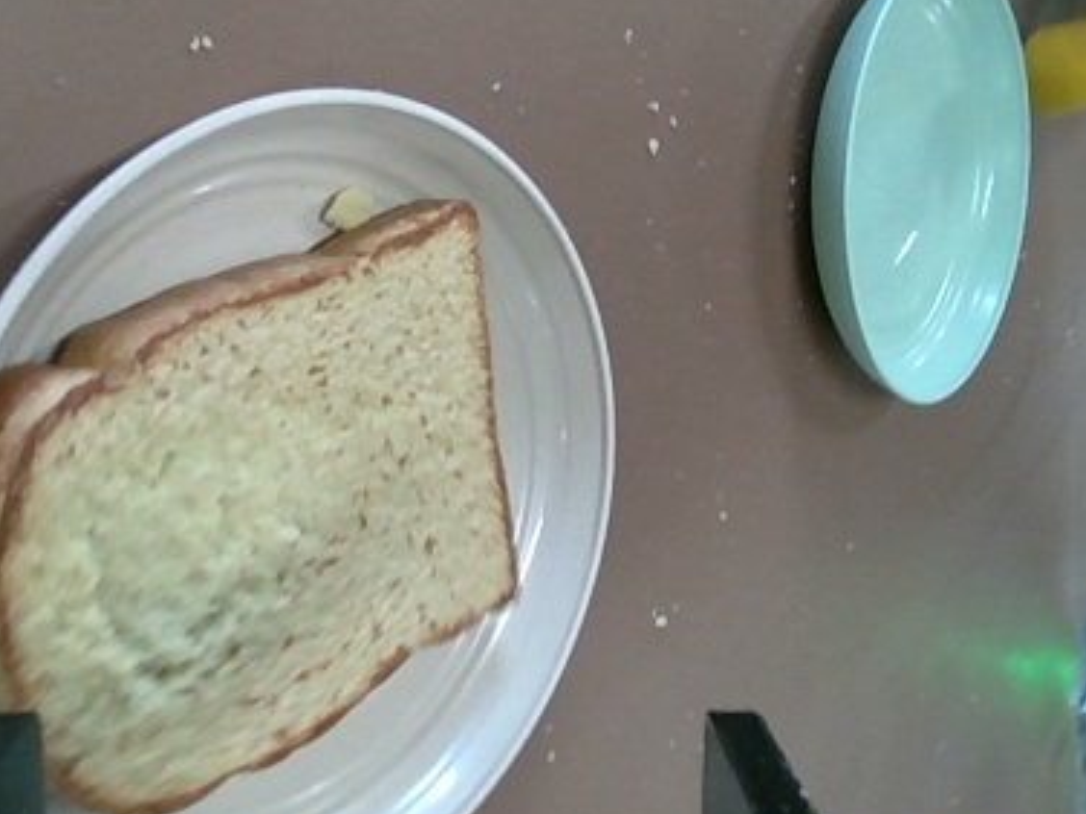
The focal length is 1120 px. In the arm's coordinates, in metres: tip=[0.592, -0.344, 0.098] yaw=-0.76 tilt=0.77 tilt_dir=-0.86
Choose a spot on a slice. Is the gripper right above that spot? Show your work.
Slice: at (229, 509)
Spot straight below the gripper: (110, 584)
Offset right in the image ≈ 0.030 m
Offset up in the image ≈ 0.008 m
Image right, in the arm's axes = (cos(yaw), sin(yaw)) = (cos(-0.76), sin(-0.76)) = (0.725, -0.689)
Image up, in the arm's axes = (-sin(yaw), cos(yaw)) = (0.689, 0.725)
Move = offset right × image right + offset up × image up = 0.030 × (0.725, -0.689) + 0.008 × (0.689, 0.725) = (0.027, -0.015) m
New position = tip + move = (0.592, -0.344) + (0.027, -0.015) = (0.619, -0.359) m
Length of the move = √(0.027² + (-0.015)²) = 0.031 m
Lined up (within 0.02 m)? 0.031 ≥ 0.02, so no
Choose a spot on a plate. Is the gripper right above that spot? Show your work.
Plate: at (922, 125)
Spot straight below the gripper: (110, 584)
Offset right in the image ≈ 0.420 m
Offset up in the image ≈ 0.085 m
Image right, in the arm's axes = (cos(yaw), sin(yaw)) = (cos(-0.76), sin(-0.76)) = (0.725, -0.689)
Image up, in the arm's axes = (-sin(yaw), cos(yaw)) = (0.689, 0.725)
Move = offset right × image right + offset up × image up = 0.420 × (0.725, -0.689) + 0.085 × (0.689, 0.725) = (0.363, -0.228) m
New position = tip + move = (0.592, -0.344) + (0.363, -0.228) = (0.955, -0.572) m
Length of the move = √(0.363² + (-0.228)²) = 0.429 m
Lined up (within 0.02 m)? 0.429 ≥ 0.02, so no
